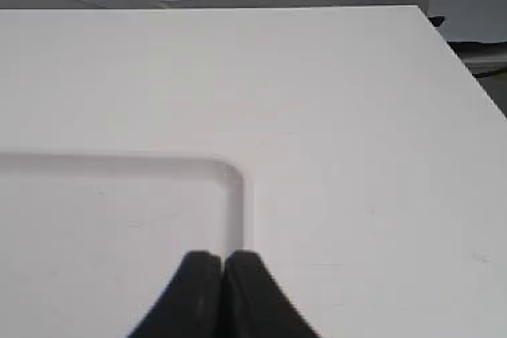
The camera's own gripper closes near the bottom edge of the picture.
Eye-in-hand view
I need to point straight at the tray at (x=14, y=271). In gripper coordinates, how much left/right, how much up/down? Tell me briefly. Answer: Go 107 millimetres left and 115 millimetres down.
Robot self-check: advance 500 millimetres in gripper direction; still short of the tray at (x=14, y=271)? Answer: No
